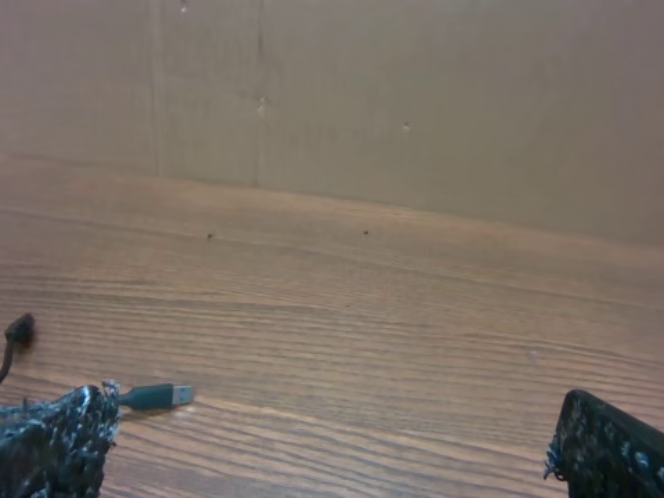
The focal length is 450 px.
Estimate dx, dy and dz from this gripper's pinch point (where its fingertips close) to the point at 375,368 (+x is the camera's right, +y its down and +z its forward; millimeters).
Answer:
(33, 60, 260)

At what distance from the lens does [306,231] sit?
543 mm

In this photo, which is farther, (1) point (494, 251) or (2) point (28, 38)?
(2) point (28, 38)

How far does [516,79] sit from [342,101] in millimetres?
215

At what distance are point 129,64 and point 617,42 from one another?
23.74 inches

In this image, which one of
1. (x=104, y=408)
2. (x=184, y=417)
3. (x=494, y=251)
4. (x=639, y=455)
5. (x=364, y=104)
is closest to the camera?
(x=639, y=455)

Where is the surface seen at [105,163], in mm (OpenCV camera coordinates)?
(-333, -126, 667)

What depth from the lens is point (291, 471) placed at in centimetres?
27.4

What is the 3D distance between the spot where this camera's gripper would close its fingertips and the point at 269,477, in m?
0.206

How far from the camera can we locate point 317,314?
0.406 meters

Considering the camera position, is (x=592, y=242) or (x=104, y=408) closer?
(x=104, y=408)

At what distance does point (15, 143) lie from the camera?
2.203 ft

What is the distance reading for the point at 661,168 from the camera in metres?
0.559

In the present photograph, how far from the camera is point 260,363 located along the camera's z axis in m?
0.349

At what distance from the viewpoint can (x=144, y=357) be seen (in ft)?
1.130

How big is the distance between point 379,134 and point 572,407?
535mm

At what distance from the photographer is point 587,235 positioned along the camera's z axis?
60.2 centimetres

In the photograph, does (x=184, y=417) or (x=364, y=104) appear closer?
(x=184, y=417)

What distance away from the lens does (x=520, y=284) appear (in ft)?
1.576

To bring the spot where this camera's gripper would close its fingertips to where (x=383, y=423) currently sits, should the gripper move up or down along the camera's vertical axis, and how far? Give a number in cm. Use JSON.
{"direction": "down", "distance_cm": 8.6}

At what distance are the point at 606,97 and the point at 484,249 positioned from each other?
0.773ft

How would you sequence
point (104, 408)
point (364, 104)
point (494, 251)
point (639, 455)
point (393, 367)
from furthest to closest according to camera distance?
1. point (364, 104)
2. point (494, 251)
3. point (393, 367)
4. point (104, 408)
5. point (639, 455)

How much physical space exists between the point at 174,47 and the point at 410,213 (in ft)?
1.231

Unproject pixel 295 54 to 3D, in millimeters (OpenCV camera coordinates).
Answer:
(-45, -243, 561)

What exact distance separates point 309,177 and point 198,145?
162 millimetres

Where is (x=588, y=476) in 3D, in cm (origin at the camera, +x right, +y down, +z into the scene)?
(4.9, 4.3, 8.3)

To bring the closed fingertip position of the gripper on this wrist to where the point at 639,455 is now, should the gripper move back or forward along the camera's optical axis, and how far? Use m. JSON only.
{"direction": "back", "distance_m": 0.025}
